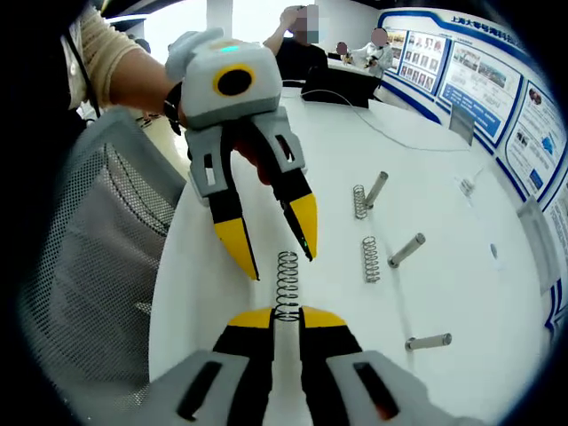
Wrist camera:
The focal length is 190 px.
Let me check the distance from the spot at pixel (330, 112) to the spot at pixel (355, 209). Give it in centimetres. Straight line: 34.0 cm.
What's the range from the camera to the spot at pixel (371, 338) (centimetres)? 14.2 cm, roughly.
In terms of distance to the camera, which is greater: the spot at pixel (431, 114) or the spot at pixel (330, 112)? Looks like the spot at pixel (431, 114).
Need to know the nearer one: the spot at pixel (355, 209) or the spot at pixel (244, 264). That's the spot at pixel (244, 264).
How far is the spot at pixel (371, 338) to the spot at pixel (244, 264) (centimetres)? 14.1 cm or so.
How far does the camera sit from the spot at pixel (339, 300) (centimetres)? 16.5 cm, roughly.
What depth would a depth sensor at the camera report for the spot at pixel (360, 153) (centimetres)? Depth: 31.9 cm.
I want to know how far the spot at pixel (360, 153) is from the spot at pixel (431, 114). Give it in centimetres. They're about 271.0 cm apart.
